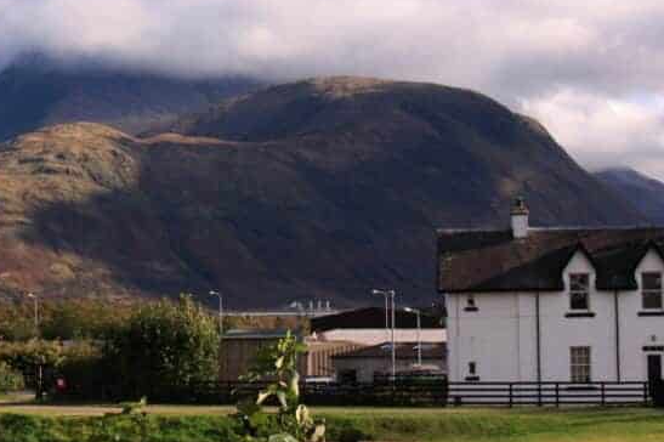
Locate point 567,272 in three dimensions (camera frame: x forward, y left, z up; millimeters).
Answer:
(59045, -10531, -2334)

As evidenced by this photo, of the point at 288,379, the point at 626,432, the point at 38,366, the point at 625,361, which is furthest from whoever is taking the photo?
the point at 38,366

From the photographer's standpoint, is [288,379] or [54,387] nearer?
[288,379]

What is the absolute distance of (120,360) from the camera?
63528mm

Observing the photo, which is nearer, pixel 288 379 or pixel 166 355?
pixel 288 379

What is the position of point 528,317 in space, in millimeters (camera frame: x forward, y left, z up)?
(58746, -8775, -4337)

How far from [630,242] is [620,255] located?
139 centimetres

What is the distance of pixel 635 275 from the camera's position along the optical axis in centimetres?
5899

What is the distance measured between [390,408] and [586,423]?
360 inches

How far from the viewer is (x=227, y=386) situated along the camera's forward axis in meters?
59.7

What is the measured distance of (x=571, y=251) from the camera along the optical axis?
59842 millimetres

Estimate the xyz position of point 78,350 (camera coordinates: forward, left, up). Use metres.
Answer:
(78.33, 15.49, -7.90)

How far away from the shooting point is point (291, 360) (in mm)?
7669

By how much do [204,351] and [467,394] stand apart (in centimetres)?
1317

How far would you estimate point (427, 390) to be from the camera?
57.2 m

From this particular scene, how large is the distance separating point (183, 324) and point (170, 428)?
15.1m

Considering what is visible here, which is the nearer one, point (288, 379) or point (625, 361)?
point (288, 379)

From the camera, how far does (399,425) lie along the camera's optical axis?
48335mm

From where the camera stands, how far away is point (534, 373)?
58.2m

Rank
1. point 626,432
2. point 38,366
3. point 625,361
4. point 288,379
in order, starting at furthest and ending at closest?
point 38,366 > point 625,361 > point 626,432 > point 288,379

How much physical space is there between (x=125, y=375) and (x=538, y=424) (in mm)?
23052

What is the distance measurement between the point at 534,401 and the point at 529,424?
8.30 meters

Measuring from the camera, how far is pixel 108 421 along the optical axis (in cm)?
752
